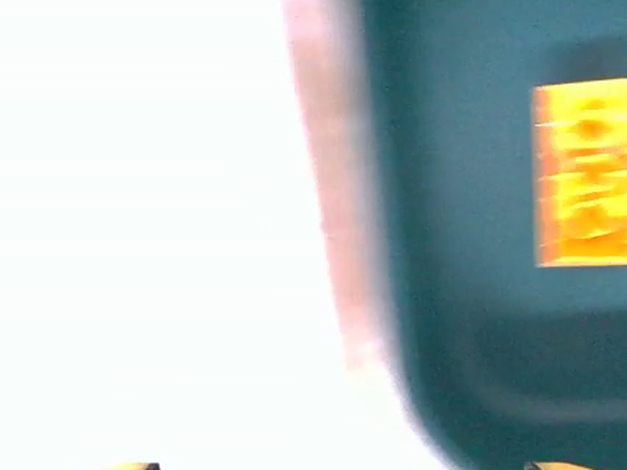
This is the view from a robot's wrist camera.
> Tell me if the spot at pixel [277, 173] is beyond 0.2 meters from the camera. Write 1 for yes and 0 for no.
1
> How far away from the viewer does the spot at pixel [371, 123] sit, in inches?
8.2 inches.
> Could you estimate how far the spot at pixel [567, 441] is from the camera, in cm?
The depth is 20.7 centimeters.
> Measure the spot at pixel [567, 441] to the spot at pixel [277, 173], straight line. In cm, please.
Looks like 16.3 centimeters.
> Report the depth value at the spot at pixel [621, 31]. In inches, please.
About 8.6 inches from the camera.
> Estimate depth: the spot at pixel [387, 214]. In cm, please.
Approximately 20.0 centimeters.
